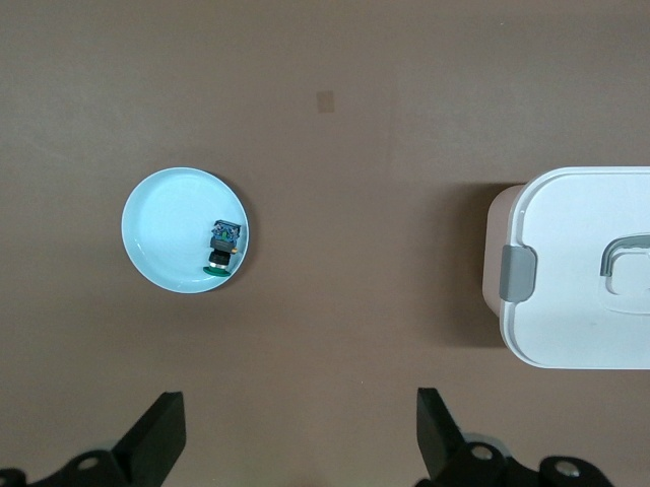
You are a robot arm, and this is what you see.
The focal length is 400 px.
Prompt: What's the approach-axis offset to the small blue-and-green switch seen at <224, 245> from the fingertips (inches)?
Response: The small blue-and-green switch seen at <224, 245>: 15.7 inches.

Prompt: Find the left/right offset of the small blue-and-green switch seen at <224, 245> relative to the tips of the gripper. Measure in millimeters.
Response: My estimate is 137 millimeters left.

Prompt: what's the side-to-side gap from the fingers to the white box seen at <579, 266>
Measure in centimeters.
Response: For the white box seen at <579, 266>: 29.3 centimeters right.

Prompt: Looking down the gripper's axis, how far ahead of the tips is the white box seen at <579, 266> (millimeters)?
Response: Still 279 millimeters.

